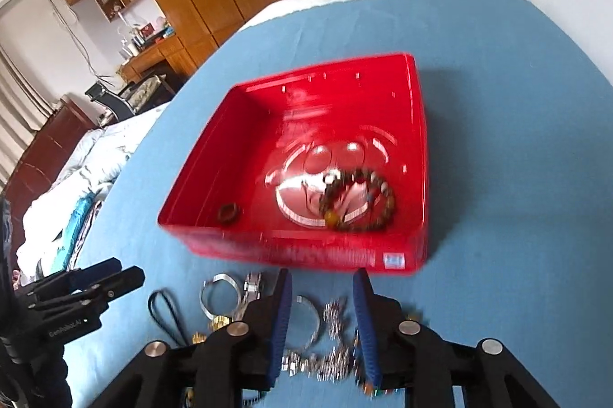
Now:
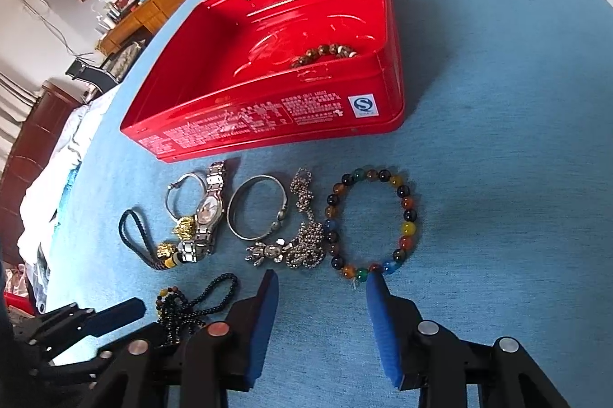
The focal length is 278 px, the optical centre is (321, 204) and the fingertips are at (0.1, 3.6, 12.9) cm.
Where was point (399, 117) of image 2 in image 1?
[421, 264]
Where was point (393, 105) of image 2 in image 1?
[417, 258]
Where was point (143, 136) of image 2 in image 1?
[182, 237]
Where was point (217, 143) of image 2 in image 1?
[256, 258]
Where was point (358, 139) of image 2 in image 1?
[384, 277]
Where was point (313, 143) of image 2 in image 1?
[345, 274]
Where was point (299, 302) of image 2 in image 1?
[326, 406]
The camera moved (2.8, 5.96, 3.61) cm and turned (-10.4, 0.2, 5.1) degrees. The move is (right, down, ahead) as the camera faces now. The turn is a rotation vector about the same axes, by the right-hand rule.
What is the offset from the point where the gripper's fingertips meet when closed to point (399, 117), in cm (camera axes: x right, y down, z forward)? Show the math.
Match in image 1: (421, 264)
Lens distortion: too large to triangulate
Depth by eye: about 16.8 cm
Right of the camera: about 5.0 cm
Down from the camera: about -5.6 cm
Offset = (right, down, depth) - fingertips = (5.0, -5.6, 16.8) - (0.1, 3.6, 12.9) = (4.9, -9.2, 3.9) cm
Is that point where the fingertips would close? no
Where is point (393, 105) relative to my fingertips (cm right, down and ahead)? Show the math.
Match in image 1: (417, 258)
Lens distortion: too large to triangulate
Depth by eye: about 15.8 cm
Right of the camera: about 4.4 cm
Down from the camera: about -6.0 cm
Offset = (right, down, depth) - fingertips = (4.4, -6.0, 15.8) - (0.1, 3.6, 12.9) = (4.3, -9.6, 2.9) cm
Is that point where the fingertips would close? no
